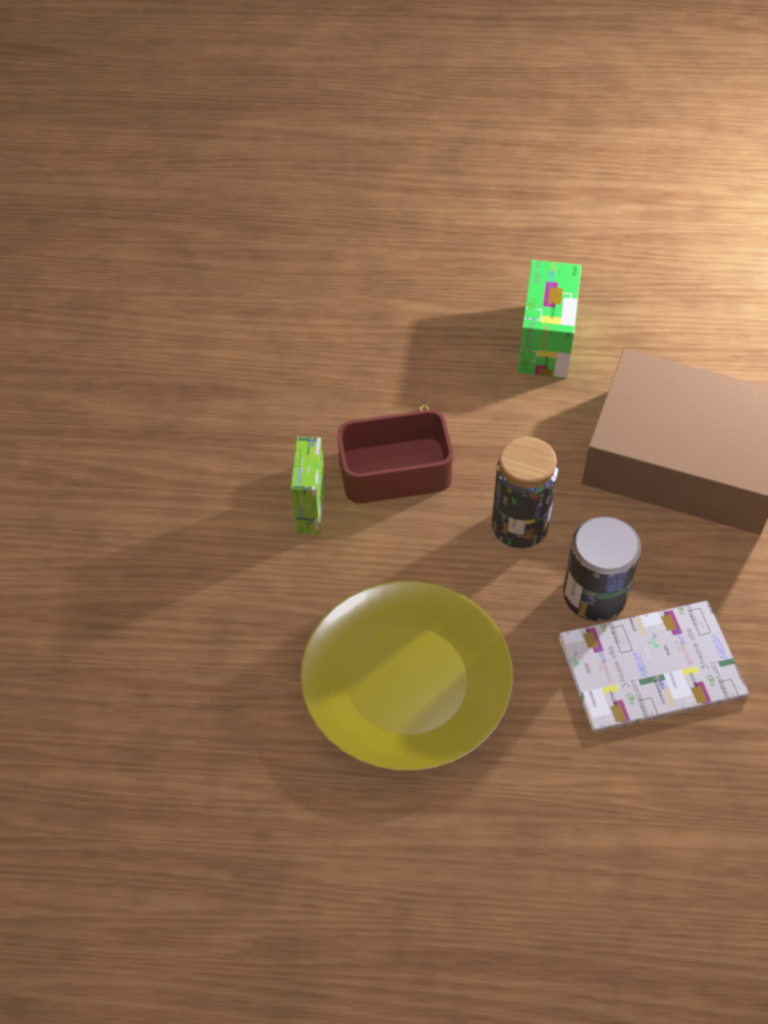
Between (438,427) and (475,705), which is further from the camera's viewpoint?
(438,427)

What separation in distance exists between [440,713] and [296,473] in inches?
12.45

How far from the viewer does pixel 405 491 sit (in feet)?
5.117

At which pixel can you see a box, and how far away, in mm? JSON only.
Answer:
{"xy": [549, 319], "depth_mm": 1614}

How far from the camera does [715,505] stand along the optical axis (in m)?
1.516

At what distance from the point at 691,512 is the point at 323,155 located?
31.37 inches

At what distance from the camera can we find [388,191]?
1.878 meters

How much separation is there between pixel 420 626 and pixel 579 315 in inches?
20.71

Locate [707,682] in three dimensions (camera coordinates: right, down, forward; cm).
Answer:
(35.2, 18.6, 141.1)

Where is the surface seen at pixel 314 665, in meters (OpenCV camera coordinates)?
(-0.076, 0.168, 1.420)

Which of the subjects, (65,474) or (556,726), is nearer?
(556,726)

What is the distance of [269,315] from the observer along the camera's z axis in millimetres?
1743

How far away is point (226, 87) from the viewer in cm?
201.8

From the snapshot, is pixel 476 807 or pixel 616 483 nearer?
pixel 476 807

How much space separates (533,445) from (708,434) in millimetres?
230

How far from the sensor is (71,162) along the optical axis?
192.4 cm

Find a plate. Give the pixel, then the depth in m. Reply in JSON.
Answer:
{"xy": [407, 675], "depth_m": 1.428}

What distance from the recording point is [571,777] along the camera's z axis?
1.361 meters

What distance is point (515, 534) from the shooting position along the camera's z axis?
149.6 centimetres
